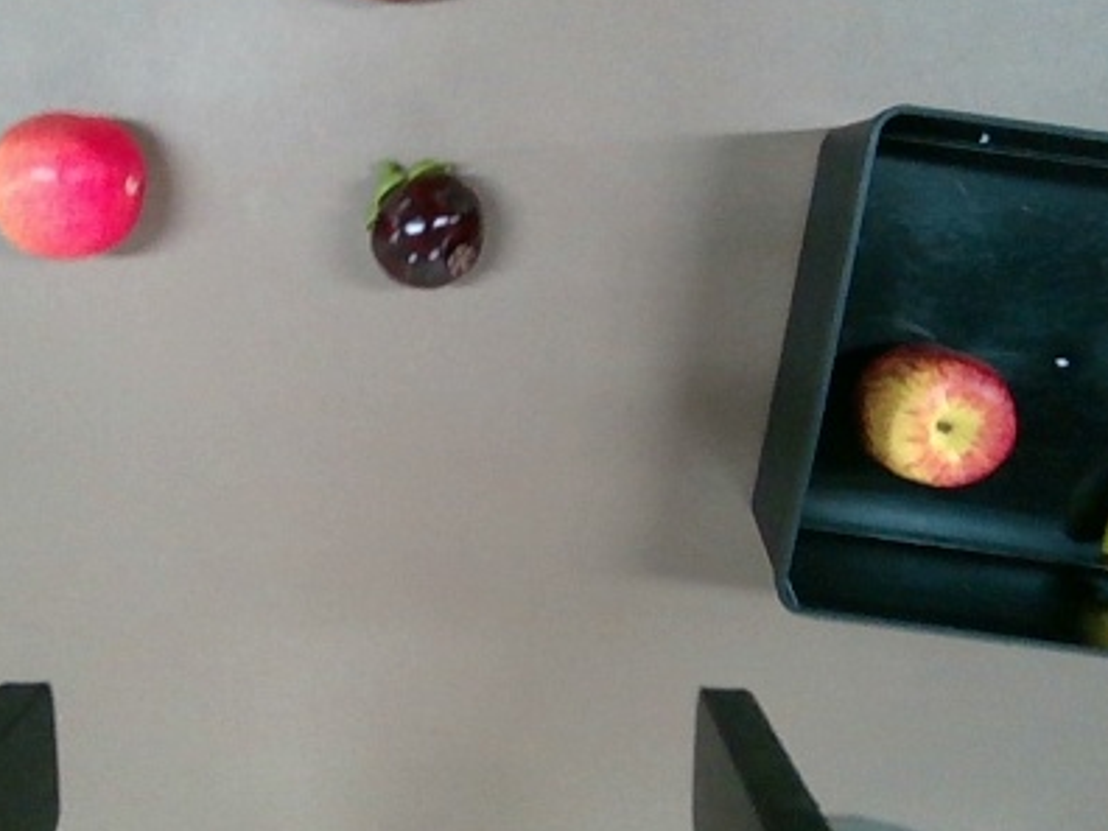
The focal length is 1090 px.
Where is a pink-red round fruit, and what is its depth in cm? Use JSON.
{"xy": [62, 180], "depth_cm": 53.2}
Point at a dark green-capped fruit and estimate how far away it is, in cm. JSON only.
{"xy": [423, 225], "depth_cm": 54.2}
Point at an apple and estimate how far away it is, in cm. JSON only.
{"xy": [933, 407], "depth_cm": 52.8}
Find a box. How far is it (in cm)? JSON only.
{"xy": [997, 239], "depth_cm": 57.8}
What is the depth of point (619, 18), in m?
0.566
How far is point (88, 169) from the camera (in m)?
0.535
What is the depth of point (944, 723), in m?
0.639
